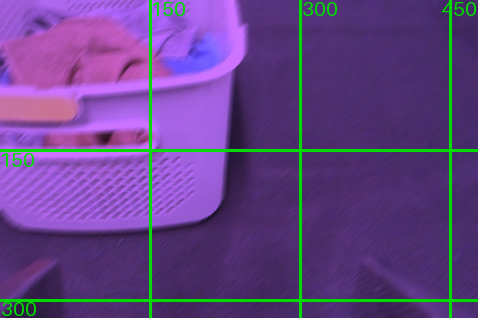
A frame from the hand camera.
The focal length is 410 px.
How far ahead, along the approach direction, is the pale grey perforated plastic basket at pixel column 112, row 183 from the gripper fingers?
0.231 meters
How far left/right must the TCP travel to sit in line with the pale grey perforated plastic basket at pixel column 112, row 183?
left 0.081 meters
